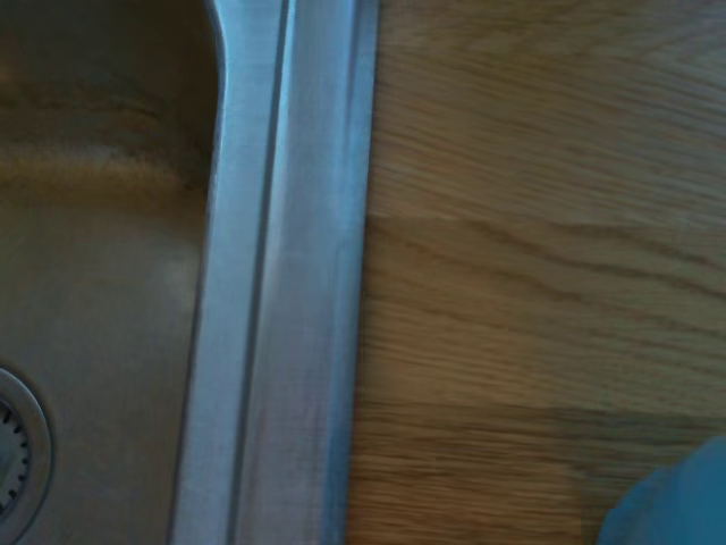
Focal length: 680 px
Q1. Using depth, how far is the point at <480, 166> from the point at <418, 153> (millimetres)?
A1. 19 mm

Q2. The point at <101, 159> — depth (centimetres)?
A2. 38.5 cm

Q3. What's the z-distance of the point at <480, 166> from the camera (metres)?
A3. 0.199 m

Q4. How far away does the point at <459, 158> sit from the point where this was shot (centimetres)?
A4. 19.9 cm

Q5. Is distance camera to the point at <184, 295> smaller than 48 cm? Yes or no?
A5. yes

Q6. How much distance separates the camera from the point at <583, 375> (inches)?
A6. 7.2 in

